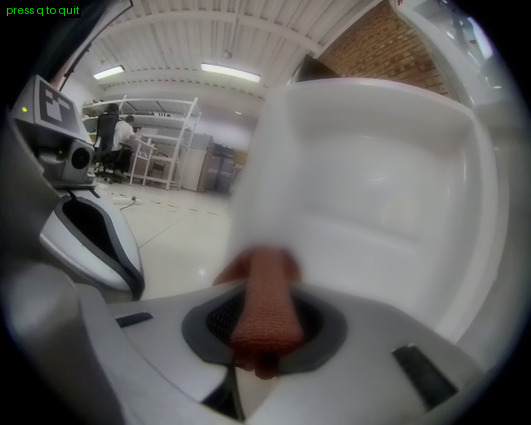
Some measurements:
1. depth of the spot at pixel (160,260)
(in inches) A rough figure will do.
10 inches
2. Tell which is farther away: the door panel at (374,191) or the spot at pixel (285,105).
the spot at pixel (285,105)
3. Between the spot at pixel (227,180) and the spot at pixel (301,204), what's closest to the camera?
the spot at pixel (301,204)
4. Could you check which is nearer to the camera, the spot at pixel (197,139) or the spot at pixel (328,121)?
the spot at pixel (328,121)
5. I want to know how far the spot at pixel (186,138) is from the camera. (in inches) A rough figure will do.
86 inches
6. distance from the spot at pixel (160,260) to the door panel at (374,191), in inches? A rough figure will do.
18 inches
